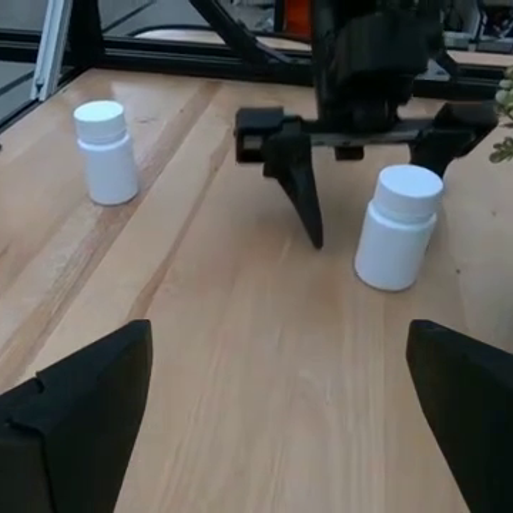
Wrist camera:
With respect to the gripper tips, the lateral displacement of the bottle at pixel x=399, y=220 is 3.2 in to the right.
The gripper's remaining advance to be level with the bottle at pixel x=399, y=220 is 6.2 in.
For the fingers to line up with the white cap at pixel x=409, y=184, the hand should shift 3.4 in to the right.
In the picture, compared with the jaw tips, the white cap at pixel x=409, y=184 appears higher.
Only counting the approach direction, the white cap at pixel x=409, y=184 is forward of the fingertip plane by 6.3 in.
